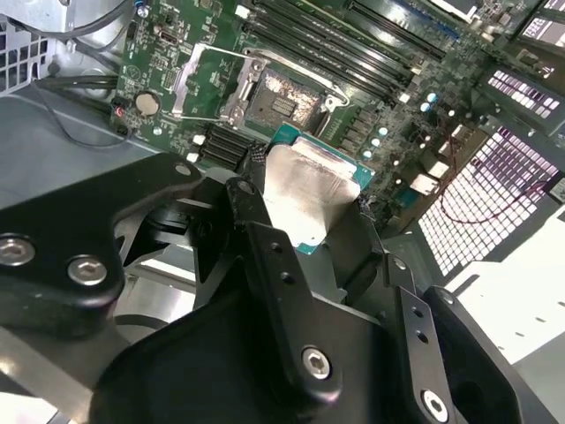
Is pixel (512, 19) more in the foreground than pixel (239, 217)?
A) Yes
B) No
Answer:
B
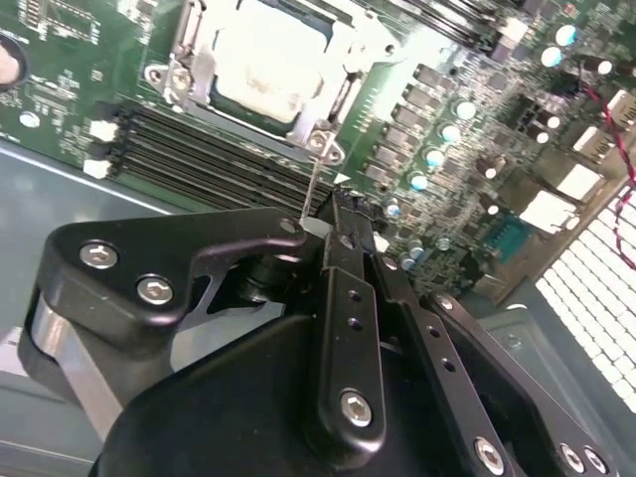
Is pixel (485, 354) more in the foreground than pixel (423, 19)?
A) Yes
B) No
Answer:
A
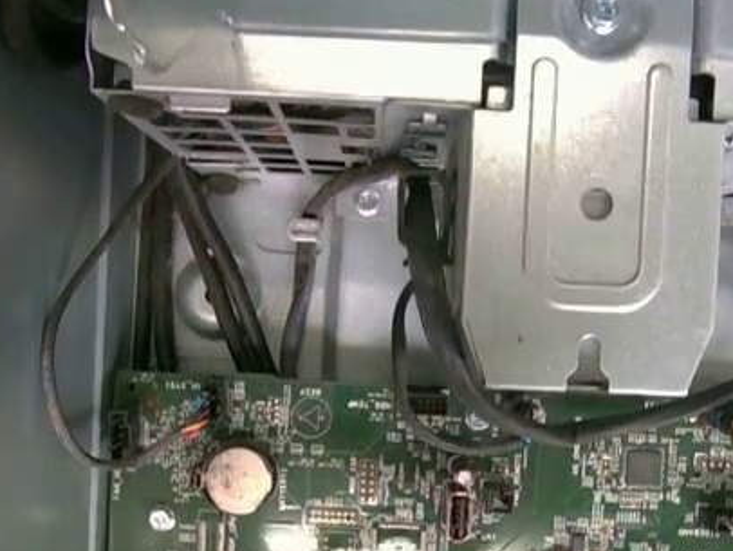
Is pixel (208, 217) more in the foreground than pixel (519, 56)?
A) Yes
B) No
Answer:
B
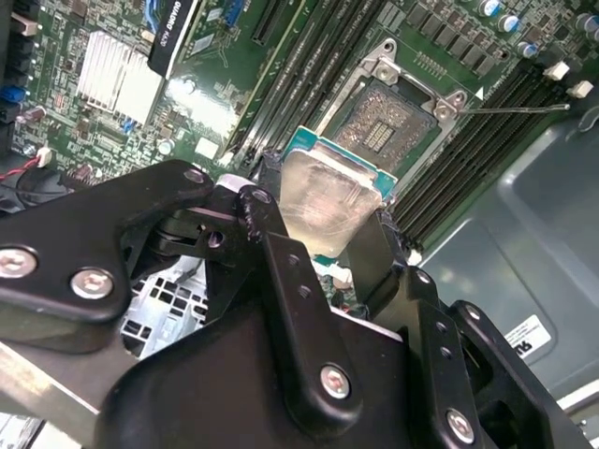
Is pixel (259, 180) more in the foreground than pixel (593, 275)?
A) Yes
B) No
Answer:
A
